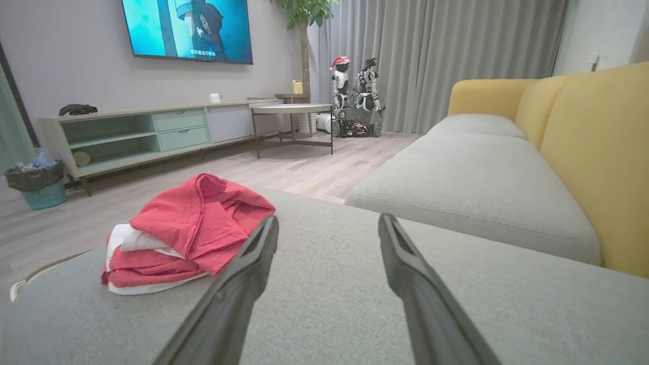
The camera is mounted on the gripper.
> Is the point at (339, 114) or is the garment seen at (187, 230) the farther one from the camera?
point at (339, 114)
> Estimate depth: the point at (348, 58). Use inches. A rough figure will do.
139
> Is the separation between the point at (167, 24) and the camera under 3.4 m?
yes
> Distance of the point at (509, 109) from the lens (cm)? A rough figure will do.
223
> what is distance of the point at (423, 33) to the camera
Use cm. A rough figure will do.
314
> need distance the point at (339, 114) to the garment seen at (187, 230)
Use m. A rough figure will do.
3.33
